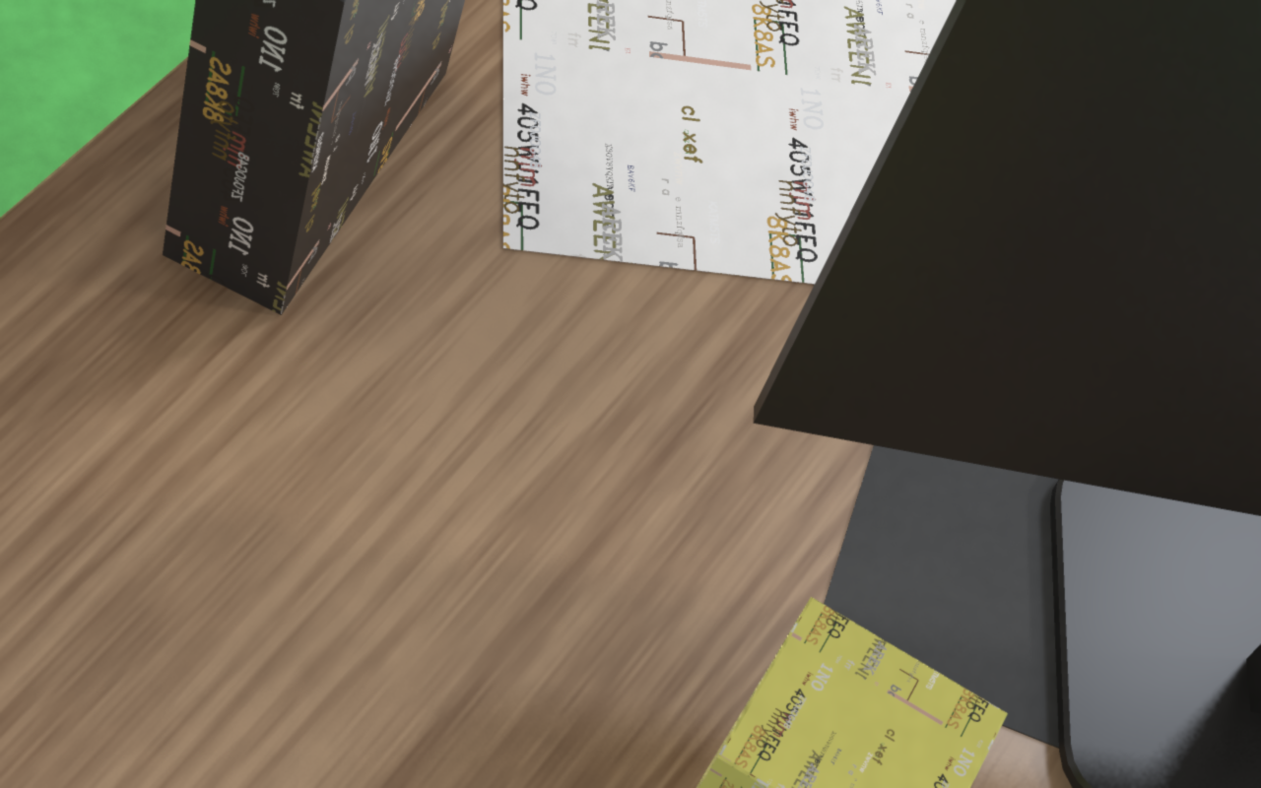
**Question:** Say the depth of point (1026, 213). (Unit: centimetres)
**Answer:** 83.2 centimetres

**Question:** What's the depth of point (33, 238) in this frame in centimetres?
**Answer:** 105.5 centimetres

**Question:** Where along the depth axis is point (303, 257), counting from the camera in centimetres?
**Answer:** 104.8 centimetres

